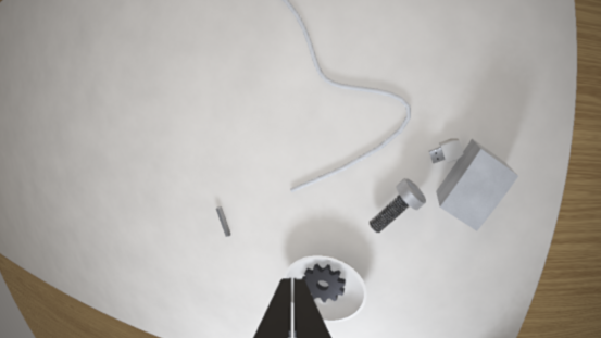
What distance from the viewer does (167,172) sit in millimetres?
384

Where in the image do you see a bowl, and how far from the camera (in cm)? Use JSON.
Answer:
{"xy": [343, 301], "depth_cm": 35.9}

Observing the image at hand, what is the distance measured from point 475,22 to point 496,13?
22 mm

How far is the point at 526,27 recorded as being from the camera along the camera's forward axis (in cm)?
22.3

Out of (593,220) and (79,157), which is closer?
(79,157)

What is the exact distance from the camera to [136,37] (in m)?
0.339

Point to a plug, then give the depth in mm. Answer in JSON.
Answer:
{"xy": [447, 151], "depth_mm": 272}

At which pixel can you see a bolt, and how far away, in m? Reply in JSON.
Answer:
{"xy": [399, 204], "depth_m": 0.288}

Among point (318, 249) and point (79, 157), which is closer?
point (318, 249)

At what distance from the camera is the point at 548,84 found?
0.232m

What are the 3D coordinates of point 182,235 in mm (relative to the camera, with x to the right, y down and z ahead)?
(-158, 89, 411)

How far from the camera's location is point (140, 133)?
1.244 feet

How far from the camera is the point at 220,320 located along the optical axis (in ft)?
1.463

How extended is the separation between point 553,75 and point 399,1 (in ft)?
0.522

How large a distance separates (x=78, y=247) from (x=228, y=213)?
386 millimetres

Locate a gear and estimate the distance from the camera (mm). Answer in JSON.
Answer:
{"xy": [327, 277], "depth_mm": 346}

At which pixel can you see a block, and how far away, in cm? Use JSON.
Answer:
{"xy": [475, 185], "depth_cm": 24.7}

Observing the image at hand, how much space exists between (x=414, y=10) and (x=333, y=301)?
32.3cm

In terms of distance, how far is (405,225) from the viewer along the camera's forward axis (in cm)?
31.6

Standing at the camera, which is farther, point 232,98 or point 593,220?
point 593,220

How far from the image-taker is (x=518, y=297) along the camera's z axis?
0.300 m

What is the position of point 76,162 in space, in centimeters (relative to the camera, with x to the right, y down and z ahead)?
(-36.1, -1.0, 44.2)
